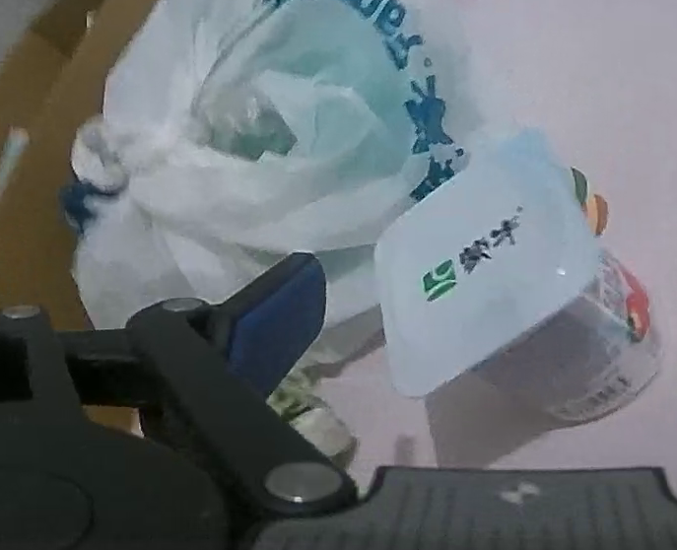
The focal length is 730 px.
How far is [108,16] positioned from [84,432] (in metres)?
0.399

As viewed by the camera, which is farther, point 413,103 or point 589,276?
point 413,103

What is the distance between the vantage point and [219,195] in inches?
10.63

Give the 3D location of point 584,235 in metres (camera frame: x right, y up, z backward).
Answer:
(0.052, 0.008, -0.152)

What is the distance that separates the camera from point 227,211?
27.0cm

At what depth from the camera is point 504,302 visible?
15.9 centimetres

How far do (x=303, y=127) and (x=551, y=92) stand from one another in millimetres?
103

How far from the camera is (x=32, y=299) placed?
372 millimetres

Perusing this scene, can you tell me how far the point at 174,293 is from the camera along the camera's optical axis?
0.941ft

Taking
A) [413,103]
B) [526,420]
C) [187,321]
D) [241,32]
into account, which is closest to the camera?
[187,321]

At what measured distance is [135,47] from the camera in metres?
0.335

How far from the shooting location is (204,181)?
0.273 meters

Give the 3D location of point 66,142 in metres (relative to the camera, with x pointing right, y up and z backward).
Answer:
(-0.155, 0.065, -0.392)

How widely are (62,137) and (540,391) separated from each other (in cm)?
30.6

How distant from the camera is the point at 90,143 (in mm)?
345

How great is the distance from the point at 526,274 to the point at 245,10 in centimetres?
22.1

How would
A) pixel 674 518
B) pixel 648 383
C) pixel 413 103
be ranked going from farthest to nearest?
pixel 413 103
pixel 648 383
pixel 674 518

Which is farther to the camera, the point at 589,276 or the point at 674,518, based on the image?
the point at 589,276

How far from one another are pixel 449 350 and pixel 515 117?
159 mm

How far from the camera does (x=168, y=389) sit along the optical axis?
3.43 inches

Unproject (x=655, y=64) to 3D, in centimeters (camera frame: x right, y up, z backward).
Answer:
(11.6, 7.6, -24.5)

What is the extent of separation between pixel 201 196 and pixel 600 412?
0.159m

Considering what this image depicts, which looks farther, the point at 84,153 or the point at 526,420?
the point at 84,153
